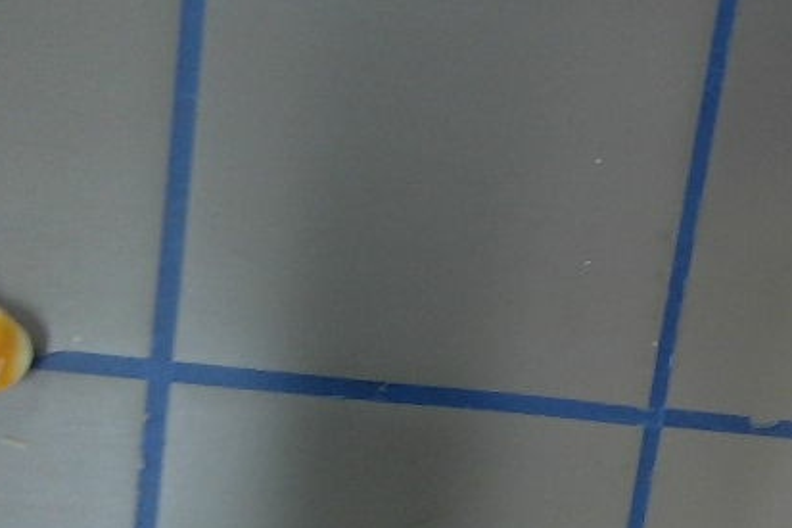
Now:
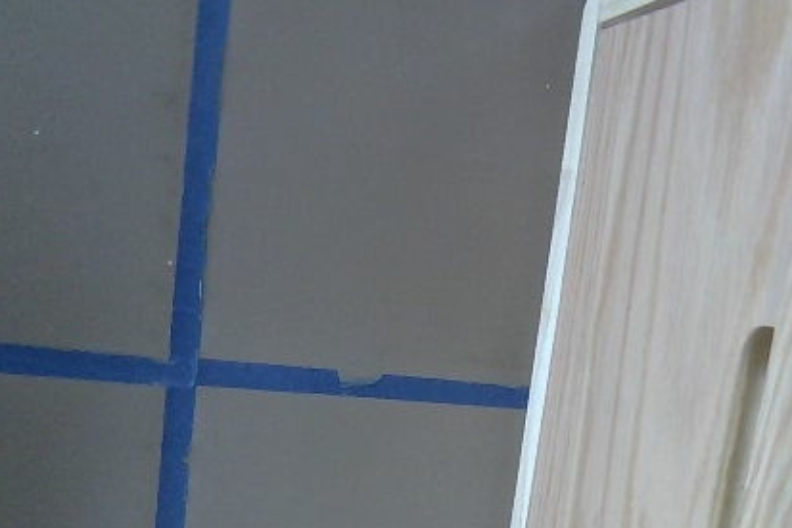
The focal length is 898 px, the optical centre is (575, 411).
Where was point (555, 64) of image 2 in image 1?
out of view
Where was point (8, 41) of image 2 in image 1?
[574, 204]
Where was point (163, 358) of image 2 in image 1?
[644, 407]
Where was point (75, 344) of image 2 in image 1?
[592, 396]
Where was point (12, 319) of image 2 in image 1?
[558, 380]
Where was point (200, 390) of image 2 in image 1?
[664, 430]
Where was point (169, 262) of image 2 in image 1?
[652, 341]
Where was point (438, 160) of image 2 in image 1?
out of view
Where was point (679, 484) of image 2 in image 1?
out of view
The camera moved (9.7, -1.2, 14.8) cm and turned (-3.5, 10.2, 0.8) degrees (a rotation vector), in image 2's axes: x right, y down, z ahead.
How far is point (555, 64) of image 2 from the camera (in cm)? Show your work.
In image 1: out of view, so can't triangulate
Estimated depth ~ 34.7 cm
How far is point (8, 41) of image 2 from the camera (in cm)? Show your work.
In image 1: (574, 204)
Lens distortion: small
Without the rotation = (574, 204) rotated by (3.5, -10.2, -0.8) degrees = (408, 142)
Shift in x = 408 - 8 = 400 px
Pixels from centre = 408 - 575 = -167 px
Depth = (focal length * move right - pixels from centre * move ahead) / shift = (898 * 9.7 - (-167) * 14.8) / 400 = (8710.6 - (-2471.6)) / 400 = 11182.2 / 400 = 28.0 cm
